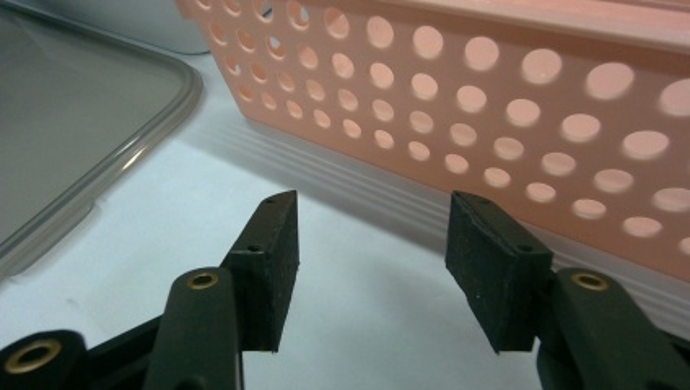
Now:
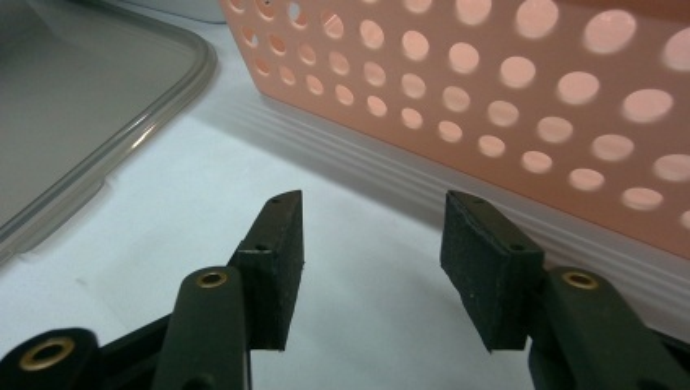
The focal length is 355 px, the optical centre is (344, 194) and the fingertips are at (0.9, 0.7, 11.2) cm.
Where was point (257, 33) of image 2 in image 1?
[240, 63]
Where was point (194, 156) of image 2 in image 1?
[181, 178]
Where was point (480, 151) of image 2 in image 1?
[485, 182]
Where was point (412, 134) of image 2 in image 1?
[398, 157]
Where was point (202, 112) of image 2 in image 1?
[189, 136]
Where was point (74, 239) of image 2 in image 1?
[64, 261]
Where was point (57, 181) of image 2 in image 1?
[48, 204]
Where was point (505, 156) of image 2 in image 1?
[510, 187]
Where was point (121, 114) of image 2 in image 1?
[111, 140]
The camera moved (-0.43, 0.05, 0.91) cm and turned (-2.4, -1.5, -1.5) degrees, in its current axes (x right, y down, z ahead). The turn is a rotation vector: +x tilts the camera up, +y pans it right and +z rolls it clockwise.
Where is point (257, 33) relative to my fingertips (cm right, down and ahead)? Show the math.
Same point in image 1: (240, 63)
Lens distortion: small
Without the rotation = (240, 63) rotated by (2.4, 1.5, 1.5) degrees = (252, 44)
Parallax in y = 44 - 33 = 11 px
Pixels from centre = 44 - 194 = -150 px
Depth = (focal length * move down - pixels from centre * move ahead) / parallax = (355 * 0.05 - (-150) * 0.91) / 11 = (17.75 - (-136.5)) / 11 = 154.25 / 11 = 14.0 cm
Right of the camera = (x - centre x) * depth / focal length = (257 - 344) * 14.0 / 355 = -3.4 cm
Down from the camera = (y - centre y) * depth / focal length = (33 - 194) * 14.0 / 355 = -6.3 cm
Offset = (right, down, depth) - fingertips = (-3.4, -6.3, 14.0) - (0.9, 0.7, 11.2) = (-4.3, -7.0, 2.8) cm
Would the fingertips close on that exact spot? no
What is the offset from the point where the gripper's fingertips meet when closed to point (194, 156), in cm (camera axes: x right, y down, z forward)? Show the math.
Same point in image 1: (181, 178)
Lens distortion: small
Without the rotation = (181, 178) rotated by (2.4, 1.5, 1.5) degrees = (192, 159)
Parallax in y = 159 - 156 = 3 px, too small to triangulate
Depth by eye ~ 16.2 cm
Right of the camera = (x - centre x) * depth / focal length = (194 - 344) * 16.2 / 355 = -6.8 cm
Down from the camera = (y - centre y) * depth / focal length = (156 - 194) * 16.2 / 355 = -1.7 cm
Offset = (right, down, depth) - fingertips = (-6.8, -1.7, 16.2) - (0.9, 0.7, 11.2) = (-7.7, -2.4, 5.0) cm
Would the fingertips close on that exact spot? no
